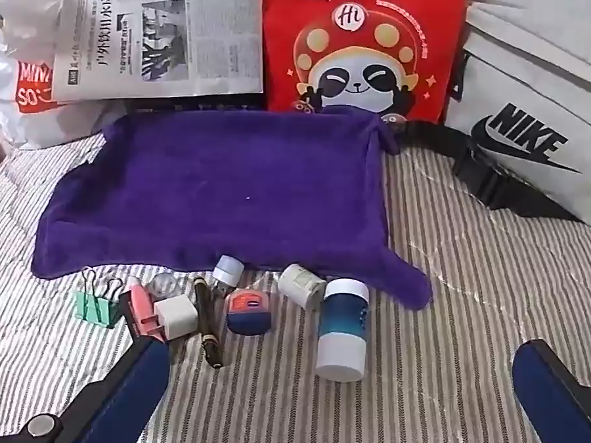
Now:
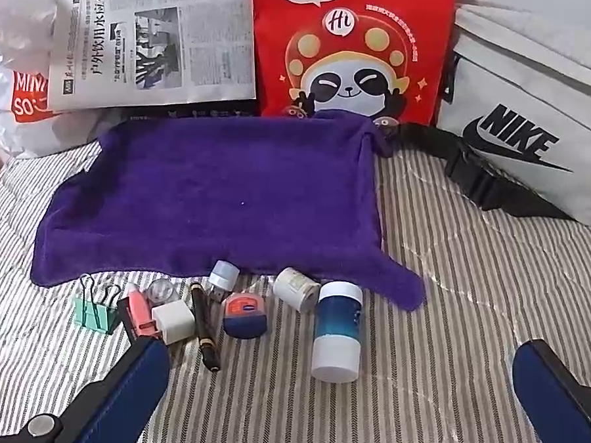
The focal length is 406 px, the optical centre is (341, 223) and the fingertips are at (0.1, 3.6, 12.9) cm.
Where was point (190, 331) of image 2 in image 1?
[193, 327]
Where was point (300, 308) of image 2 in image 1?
[305, 305]
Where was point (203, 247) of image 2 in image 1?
[208, 241]
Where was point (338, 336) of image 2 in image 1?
[343, 335]
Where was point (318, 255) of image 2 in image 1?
[324, 252]
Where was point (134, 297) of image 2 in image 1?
[136, 291]
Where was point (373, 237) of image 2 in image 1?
[380, 235]
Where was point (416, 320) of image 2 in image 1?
[422, 320]
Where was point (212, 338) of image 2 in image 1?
[215, 335]
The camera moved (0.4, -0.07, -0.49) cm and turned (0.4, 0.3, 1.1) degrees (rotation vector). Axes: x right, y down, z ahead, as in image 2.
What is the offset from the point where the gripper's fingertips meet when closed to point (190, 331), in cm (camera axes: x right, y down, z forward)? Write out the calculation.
Same point in image 1: (193, 327)
Lens distortion: too large to triangulate
Depth: about 31.0 cm
Right of the camera: about -12.4 cm
Down from the camera: about 8.9 cm
From the fingertips = (right, down, depth) - fingertips = (-12.4, 8.9, 31.0) - (0.1, 3.6, 12.9) = (-12.5, 5.3, 18.1) cm
Between the fingers? no
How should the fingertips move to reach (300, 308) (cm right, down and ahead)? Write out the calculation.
Same point in image 1: (305, 305)
Lens distortion: small
With the camera's turn undone = (305, 305) rotated by (-0.4, -0.3, -1.1) degrees = (304, 309)
Disparity in x = 304 - 300 = 4 px, too small to triangulate
Depth: about 32.4 cm
Right of the camera = (x - centre x) * depth / focal length = (300 - 341) * 32.4 / 406 = -3.3 cm
Down from the camera = (y - centre y) * depth / focal length = (308 - 223) * 32.4 / 406 = 6.8 cm
From the fingertips = (right, down, depth) - fingertips = (-3.3, 6.8, 32.4) - (0.1, 3.6, 12.9) = (-3.4, 3.2, 19.5) cm
Between the fingers? no
